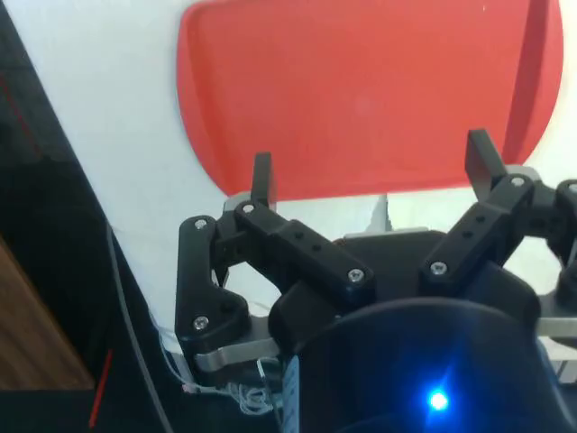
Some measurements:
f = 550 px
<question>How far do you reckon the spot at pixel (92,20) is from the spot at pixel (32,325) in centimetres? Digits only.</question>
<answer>67</answer>
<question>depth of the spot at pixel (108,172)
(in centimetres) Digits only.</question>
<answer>69</answer>
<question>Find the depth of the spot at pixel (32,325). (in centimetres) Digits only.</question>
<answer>102</answer>
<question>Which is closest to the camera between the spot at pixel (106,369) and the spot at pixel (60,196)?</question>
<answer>spot at pixel (106,369)</answer>
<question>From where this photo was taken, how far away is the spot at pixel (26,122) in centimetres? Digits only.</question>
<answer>168</answer>
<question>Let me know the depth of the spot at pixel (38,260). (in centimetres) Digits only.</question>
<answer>150</answer>
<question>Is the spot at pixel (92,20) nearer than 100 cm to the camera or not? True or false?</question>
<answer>True</answer>
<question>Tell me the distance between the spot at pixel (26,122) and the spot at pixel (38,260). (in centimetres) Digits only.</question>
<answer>46</answer>
